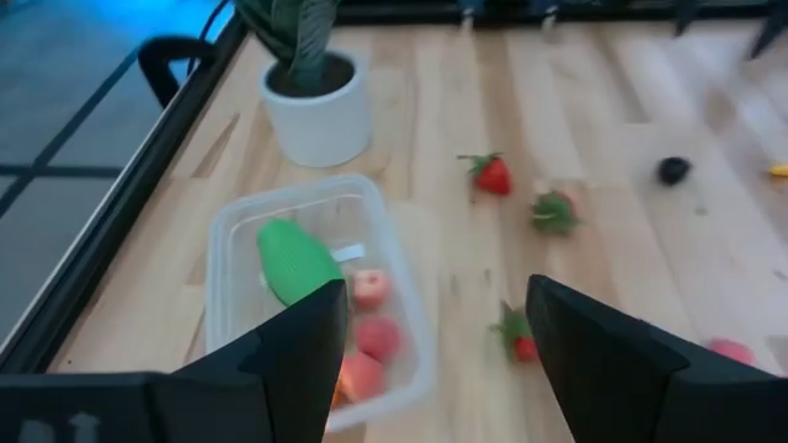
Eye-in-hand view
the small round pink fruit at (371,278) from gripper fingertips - 6.6 inches
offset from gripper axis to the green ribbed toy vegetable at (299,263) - left: 2.9 inches, down: 2.2 inches
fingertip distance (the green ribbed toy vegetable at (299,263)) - 6.6 inches
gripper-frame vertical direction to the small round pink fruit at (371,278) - down
